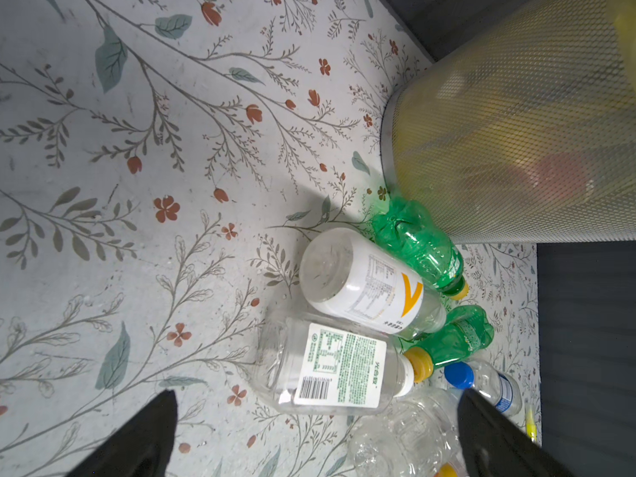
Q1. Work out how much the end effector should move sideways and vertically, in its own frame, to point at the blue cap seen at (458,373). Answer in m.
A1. It's 0.179 meters right and 0.204 meters down in the gripper's frame.

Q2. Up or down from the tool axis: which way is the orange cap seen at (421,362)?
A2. Shift down.

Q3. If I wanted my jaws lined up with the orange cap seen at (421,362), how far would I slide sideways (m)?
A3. I'd say 0.110 meters right.

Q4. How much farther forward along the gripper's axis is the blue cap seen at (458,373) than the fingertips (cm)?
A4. Still 18.4 centimeters.

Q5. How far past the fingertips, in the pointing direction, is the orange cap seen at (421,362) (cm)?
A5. The orange cap seen at (421,362): 14.6 centimeters.

